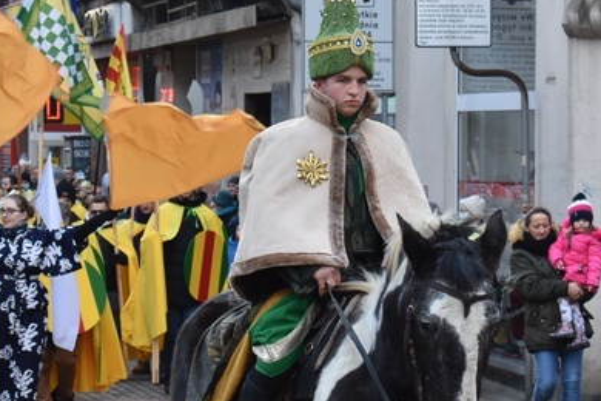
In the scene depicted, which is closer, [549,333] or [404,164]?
[404,164]

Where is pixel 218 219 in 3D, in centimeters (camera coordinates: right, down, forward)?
(-74, 17, 1622)

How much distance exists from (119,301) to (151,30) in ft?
40.4

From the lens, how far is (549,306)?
12.4 m

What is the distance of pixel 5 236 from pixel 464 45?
368 cm

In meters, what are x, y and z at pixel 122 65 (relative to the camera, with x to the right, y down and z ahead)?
(-1.64, -1.24, 16.74)

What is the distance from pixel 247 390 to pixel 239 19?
1686cm

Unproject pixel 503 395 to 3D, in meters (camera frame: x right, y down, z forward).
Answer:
(1.73, 1.66, 15.52)

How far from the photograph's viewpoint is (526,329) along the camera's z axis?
12500 mm

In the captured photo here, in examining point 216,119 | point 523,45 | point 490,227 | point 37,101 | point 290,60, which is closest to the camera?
point 490,227

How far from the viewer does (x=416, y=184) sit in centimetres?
674

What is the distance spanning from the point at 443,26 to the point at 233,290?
6.58 metres

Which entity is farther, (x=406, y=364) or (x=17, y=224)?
(x=17, y=224)

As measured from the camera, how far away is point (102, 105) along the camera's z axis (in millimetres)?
15015

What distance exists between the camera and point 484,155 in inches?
660

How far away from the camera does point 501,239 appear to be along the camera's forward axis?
589 centimetres

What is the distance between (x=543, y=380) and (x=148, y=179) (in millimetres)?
3245

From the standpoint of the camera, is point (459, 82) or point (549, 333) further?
point (459, 82)

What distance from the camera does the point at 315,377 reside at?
20.9 ft

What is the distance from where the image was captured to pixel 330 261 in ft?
21.1

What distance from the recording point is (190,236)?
15770mm

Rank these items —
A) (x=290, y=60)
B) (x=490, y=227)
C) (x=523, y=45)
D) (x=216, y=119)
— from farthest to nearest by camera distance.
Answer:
(x=290, y=60), (x=523, y=45), (x=216, y=119), (x=490, y=227)

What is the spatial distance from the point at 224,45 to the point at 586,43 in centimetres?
1138
